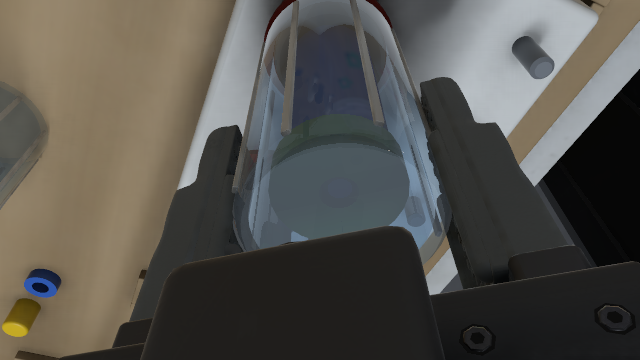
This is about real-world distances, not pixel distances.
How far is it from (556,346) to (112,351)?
0.223 ft

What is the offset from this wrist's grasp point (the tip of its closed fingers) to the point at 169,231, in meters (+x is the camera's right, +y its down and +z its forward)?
(-0.042, 0.026, -0.040)

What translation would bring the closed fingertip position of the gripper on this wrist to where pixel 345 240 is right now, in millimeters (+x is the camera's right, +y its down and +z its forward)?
(-2, 20, -102)

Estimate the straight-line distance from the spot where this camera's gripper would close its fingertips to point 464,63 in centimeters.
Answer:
9.6

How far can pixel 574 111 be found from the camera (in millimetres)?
280

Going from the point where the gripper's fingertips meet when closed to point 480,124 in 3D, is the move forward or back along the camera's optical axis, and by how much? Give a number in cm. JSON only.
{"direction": "back", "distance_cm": 3.8}

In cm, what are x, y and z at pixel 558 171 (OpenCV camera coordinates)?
(33.2, -1.2, 66.7)

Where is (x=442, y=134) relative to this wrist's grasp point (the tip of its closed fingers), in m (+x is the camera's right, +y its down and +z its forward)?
(0.026, 0.002, -0.036)

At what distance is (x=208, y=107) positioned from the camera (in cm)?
23.3

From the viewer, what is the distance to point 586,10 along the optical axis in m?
0.21

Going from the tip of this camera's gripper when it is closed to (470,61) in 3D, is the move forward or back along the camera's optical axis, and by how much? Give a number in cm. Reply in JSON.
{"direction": "forward", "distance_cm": 6.2}

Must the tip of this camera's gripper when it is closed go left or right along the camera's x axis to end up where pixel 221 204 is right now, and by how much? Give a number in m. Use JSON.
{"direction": "left", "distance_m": 0.030}

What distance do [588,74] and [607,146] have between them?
412mm

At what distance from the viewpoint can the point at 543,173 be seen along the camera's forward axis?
0.31 m

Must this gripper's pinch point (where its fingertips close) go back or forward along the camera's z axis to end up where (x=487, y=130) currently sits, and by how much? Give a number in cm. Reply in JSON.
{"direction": "back", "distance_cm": 4.1}

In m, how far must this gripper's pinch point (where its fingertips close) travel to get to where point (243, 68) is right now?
0.08

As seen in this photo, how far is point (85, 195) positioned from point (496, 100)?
0.807 ft

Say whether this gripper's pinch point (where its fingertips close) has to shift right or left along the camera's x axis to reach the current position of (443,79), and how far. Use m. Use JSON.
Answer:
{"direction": "right", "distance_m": 0.031}

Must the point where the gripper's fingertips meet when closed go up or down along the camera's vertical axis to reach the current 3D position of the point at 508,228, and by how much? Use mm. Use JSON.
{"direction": "down", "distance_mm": 23}

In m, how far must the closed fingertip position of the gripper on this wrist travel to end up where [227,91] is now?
0.09
